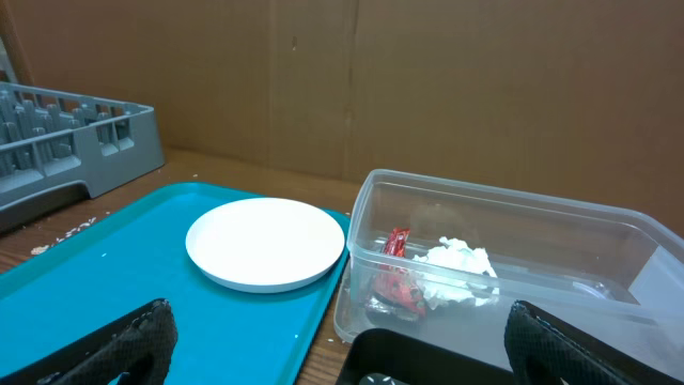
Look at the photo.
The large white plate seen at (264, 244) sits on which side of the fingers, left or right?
Left, that's it.

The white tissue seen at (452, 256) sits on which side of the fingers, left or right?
Right, that's it.

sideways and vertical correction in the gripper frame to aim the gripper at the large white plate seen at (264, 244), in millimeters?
Move the gripper 94 millimeters left and 166 millimeters down.

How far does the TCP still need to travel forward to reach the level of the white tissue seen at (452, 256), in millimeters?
Approx. 246 millimeters.

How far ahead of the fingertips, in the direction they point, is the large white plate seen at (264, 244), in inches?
Something like 11.4 inches.

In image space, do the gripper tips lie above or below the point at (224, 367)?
In the image, the gripper tips are above the point at (224, 367).

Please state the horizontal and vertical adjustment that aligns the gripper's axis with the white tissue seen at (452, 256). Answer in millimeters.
To line the gripper up with the white tissue seen at (452, 256) in its own frame, it should move 123 millimeters right and 152 millimeters down.

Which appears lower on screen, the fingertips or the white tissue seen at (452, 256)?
In the picture, the fingertips appear lower than the white tissue seen at (452, 256).

